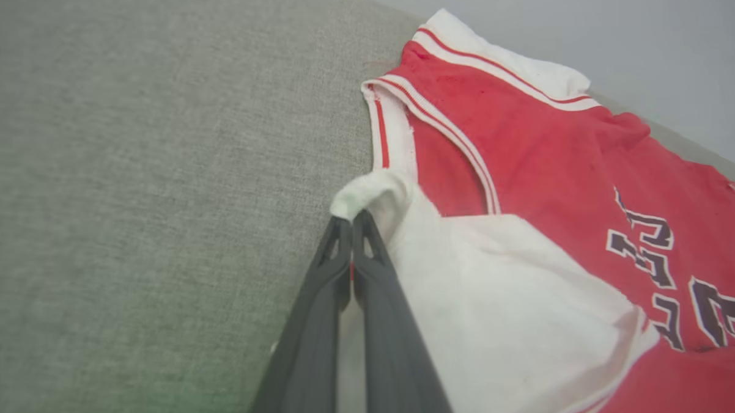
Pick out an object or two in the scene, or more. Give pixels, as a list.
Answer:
- pale wall (648, 42)

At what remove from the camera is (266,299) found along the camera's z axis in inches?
4.17

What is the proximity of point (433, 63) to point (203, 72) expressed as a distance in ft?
0.47

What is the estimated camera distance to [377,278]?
76mm

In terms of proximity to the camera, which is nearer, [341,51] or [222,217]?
[222,217]

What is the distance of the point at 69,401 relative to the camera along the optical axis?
0.257 ft

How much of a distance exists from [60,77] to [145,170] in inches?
2.55

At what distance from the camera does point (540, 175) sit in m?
0.18

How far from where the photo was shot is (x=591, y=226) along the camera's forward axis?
165 millimetres

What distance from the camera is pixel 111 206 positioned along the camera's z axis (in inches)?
4.10

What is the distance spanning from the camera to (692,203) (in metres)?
0.22

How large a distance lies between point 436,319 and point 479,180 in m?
0.08

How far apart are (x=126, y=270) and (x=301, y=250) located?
58 mm

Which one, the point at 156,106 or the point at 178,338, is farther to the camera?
the point at 156,106

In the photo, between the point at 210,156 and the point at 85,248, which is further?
the point at 210,156

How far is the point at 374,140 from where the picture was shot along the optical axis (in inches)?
6.16

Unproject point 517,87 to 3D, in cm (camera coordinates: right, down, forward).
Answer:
(10.9, -8.7, 21.4)

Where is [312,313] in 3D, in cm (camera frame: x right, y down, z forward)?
(-1.2, 2.3, 6.7)
